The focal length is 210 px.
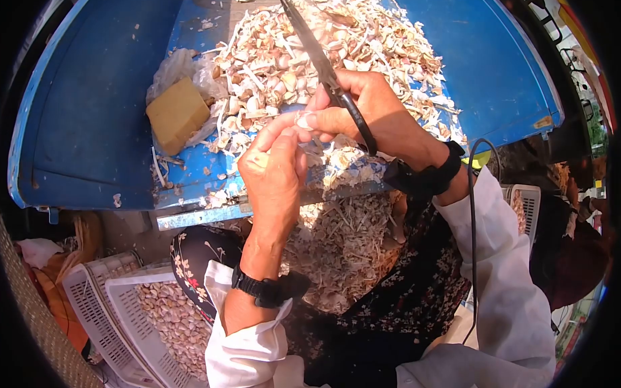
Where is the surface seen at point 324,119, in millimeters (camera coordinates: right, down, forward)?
(13, -71, 188)

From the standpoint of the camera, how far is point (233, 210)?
27.1cm

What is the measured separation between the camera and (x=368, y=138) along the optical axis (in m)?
0.171

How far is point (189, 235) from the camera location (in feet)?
0.796

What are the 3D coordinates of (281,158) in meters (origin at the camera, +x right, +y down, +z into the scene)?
(-0.027, -0.033, 0.189)

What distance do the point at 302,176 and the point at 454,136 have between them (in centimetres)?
31.6

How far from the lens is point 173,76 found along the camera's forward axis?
23.3 cm

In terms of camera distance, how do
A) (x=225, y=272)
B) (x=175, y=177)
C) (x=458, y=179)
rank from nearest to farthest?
(x=458, y=179) < (x=225, y=272) < (x=175, y=177)

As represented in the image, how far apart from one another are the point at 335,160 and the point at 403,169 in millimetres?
98

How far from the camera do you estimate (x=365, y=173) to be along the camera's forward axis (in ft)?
0.975

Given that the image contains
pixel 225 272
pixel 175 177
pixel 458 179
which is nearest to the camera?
pixel 458 179

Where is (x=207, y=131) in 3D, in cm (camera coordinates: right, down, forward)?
(-14.8, -8.9, 26.1)

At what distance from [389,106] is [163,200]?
0.325m

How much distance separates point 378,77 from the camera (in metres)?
0.165

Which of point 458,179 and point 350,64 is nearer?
point 458,179

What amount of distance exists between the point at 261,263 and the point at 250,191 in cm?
7.7

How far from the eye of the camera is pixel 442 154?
0.552 feet

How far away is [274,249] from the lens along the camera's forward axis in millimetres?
216

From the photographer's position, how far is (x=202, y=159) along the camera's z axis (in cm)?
27.3

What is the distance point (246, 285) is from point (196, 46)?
427 millimetres

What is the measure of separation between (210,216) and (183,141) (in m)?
0.118

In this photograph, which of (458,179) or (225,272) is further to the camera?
(225,272)

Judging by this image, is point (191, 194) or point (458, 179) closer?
point (458, 179)
